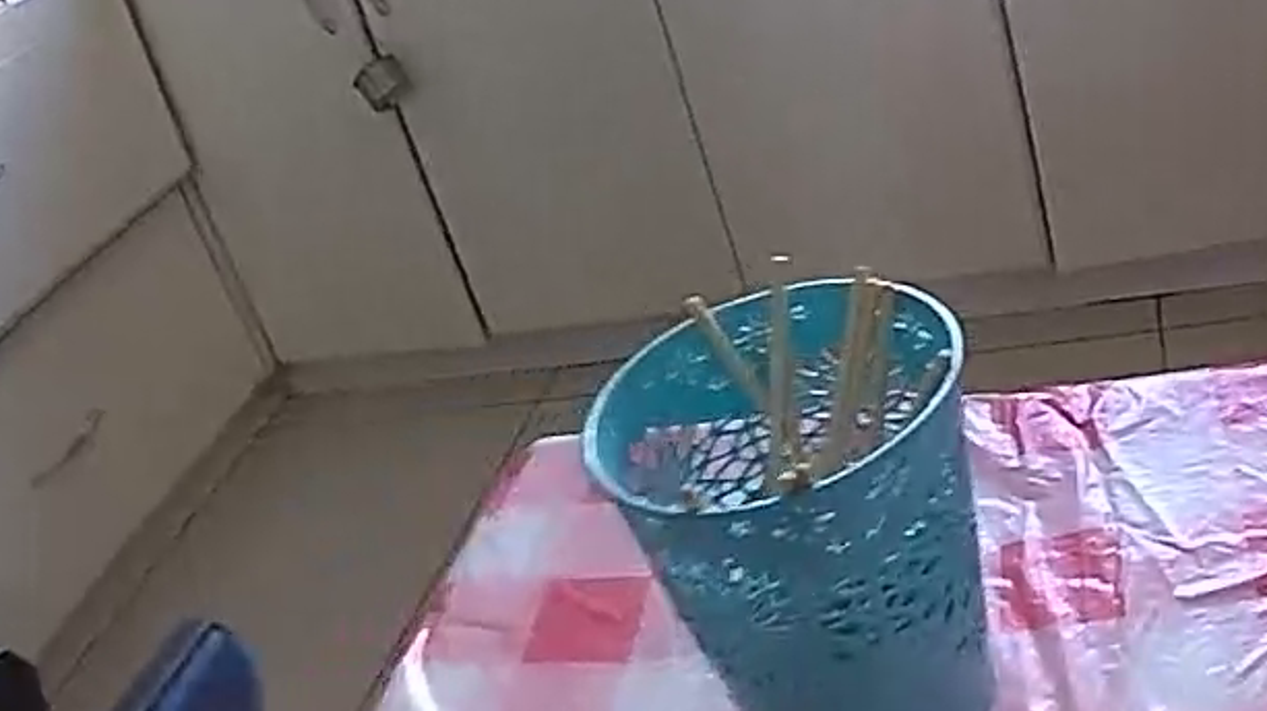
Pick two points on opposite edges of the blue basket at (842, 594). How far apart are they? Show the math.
Real size ≈ 10.7 cm
Opposite edges: (661, 576), (975, 525)
Size in the image = √((975 − 661)² + (576 − 525)²) = 318 px
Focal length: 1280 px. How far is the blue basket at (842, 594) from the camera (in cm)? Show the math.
Distance = focal length × real size / size in the image = 1280 × 10.7 / 318 = 43.1 cm
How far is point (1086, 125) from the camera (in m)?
1.345
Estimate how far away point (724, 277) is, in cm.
155.2
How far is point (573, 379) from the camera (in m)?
1.658
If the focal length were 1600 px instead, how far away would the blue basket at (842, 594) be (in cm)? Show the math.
Distance = focal length × real size / size in the image = 1600 × 10.7 / 318 = 53.8 cm
